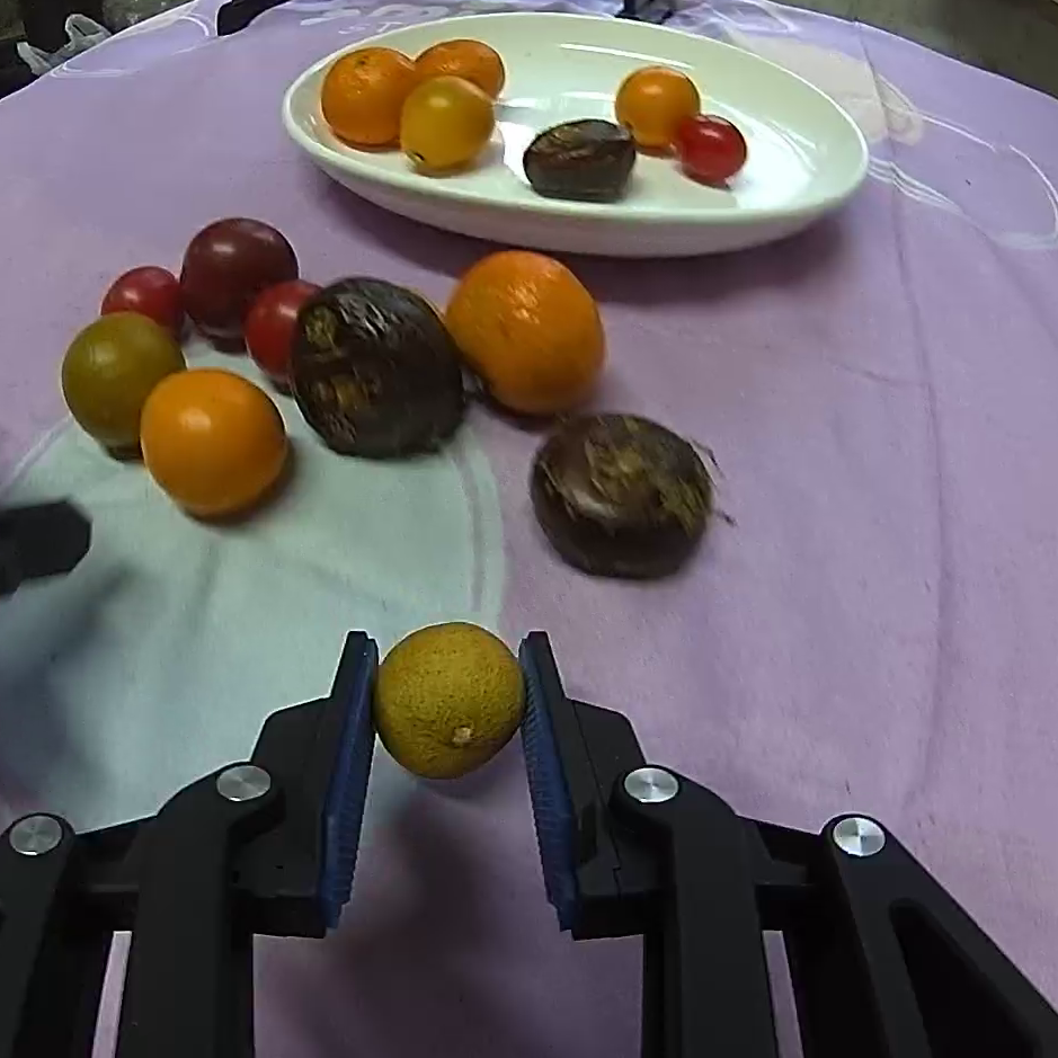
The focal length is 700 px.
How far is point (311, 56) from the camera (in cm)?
39.0
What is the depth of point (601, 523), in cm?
14.3
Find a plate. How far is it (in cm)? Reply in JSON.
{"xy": [567, 63], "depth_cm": 33.6}
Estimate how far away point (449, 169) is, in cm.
26.4
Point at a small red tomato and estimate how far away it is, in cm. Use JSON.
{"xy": [711, 150], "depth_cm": 24.2}
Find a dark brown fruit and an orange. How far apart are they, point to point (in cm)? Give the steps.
Dark brown fruit: at (623, 496), depth ≈ 14.4 cm
Orange: at (523, 318), depth ≈ 16.3 cm
Gap across the image ≈ 4.6 cm
Depth gap = 16.3 − 14.4 = 1.9 cm
Total distance = √(gap across the image² + depth gap²) = √(4.6² + 1.9²) = 5.0 cm
